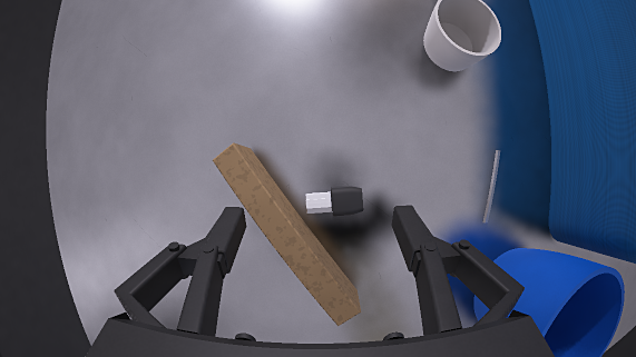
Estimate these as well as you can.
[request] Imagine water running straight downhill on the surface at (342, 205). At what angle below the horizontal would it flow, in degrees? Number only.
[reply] 1
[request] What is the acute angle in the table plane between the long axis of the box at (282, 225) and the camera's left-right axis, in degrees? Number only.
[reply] 53
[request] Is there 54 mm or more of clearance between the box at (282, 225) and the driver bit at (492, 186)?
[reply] Yes.
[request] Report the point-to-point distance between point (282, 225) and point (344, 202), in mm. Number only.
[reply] 39
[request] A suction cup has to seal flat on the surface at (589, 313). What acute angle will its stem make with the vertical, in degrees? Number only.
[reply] 88
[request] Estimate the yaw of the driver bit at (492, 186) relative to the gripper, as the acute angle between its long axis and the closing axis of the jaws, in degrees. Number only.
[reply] 77
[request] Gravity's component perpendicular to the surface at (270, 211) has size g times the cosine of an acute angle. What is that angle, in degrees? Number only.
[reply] 0
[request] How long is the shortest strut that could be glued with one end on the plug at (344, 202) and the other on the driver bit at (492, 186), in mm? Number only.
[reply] 85
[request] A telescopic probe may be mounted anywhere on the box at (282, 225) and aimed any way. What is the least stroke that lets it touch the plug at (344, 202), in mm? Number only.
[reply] 6
